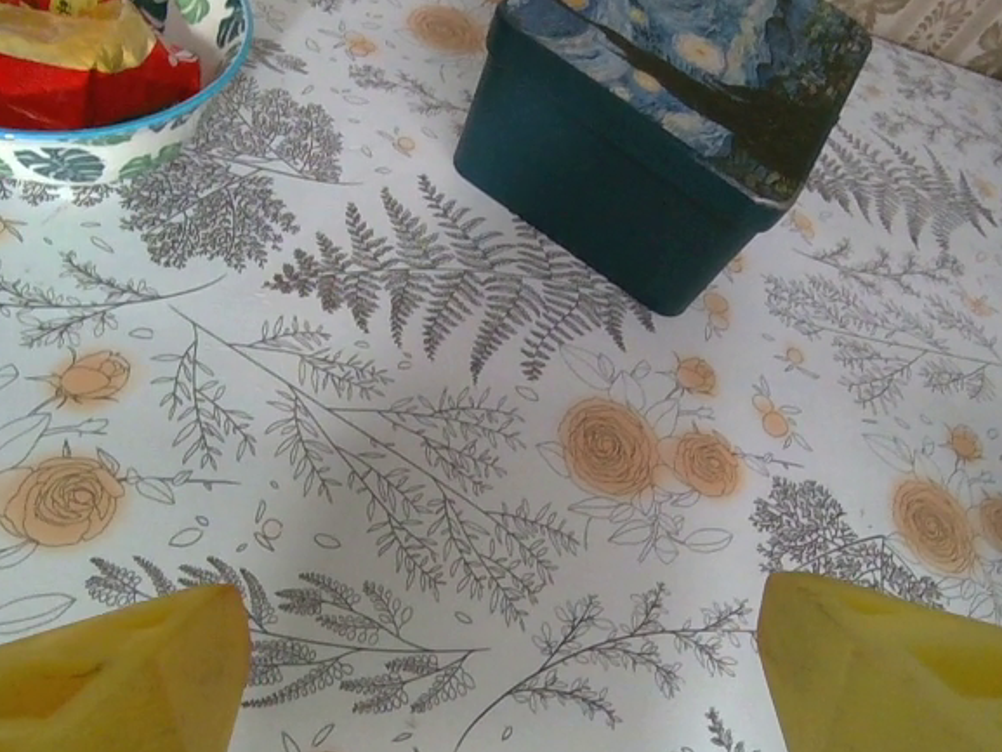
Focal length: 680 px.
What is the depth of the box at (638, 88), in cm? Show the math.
Actual size ≈ 12.6 cm
Edges: (505, 0), (796, 193)
Size in pixels = √((796 - 505)² + (193 - 0)²) = 349 px
Distance from the camera = focal length · actual size / size in pixels = 680 · 12.6 / 349 = 24.6 cm
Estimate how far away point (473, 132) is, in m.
0.28
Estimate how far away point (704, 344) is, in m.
0.29
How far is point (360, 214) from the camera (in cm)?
27.3
